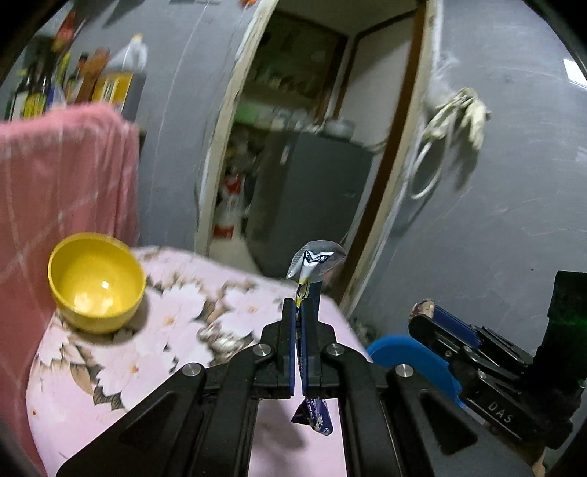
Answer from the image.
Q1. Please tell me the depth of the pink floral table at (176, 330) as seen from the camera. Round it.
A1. 25 cm

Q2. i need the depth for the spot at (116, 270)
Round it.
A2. 25 cm

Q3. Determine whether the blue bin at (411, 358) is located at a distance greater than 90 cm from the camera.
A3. no

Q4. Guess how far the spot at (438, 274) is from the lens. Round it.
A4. 75 cm

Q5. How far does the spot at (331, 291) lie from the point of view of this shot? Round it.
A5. 123 cm

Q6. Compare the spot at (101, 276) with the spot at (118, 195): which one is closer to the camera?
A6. the spot at (101, 276)

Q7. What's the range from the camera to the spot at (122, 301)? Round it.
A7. 24 cm

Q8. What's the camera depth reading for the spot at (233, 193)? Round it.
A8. 152 cm

